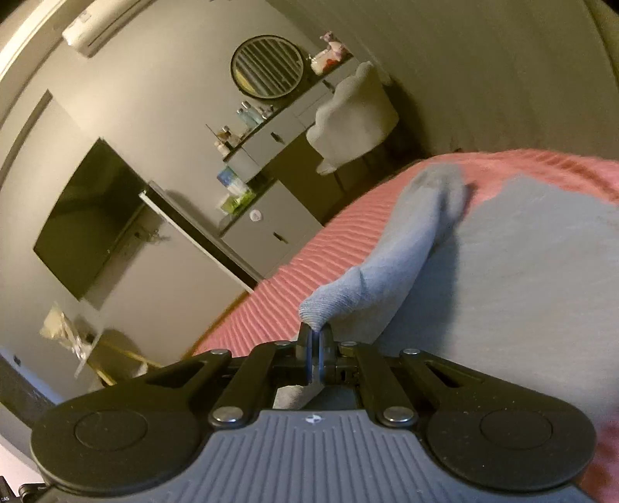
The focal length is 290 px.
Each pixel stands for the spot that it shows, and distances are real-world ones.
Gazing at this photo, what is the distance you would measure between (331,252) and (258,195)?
3.282 ft

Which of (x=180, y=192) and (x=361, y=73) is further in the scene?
(x=180, y=192)

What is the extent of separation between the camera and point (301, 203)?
4.871 feet

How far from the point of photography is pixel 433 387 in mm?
63

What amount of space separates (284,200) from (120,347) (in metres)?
1.660

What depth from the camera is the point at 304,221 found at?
1.467m

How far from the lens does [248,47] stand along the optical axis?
4.628 feet

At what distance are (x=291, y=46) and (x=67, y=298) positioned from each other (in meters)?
2.382

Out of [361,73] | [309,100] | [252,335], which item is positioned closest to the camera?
[252,335]

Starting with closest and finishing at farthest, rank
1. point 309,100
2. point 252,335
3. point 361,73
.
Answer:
point 252,335
point 361,73
point 309,100

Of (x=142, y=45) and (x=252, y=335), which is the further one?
(x=142, y=45)

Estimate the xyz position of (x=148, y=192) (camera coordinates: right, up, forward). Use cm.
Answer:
(-89.3, 37.4, 135.8)

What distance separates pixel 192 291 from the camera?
1.830m

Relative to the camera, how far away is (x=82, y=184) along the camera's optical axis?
1.378 meters

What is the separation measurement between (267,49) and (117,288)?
1884 mm

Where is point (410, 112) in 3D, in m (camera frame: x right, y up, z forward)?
(0.540, 0.819, 1.378)

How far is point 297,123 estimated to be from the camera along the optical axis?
1.318m

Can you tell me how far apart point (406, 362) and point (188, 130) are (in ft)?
5.959

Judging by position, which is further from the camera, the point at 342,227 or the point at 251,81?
the point at 251,81

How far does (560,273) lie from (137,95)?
6.688 ft

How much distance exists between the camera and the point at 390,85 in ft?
4.334

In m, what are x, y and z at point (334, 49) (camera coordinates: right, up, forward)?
(0.127, 1.233, 1.348)

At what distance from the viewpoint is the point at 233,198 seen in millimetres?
1611
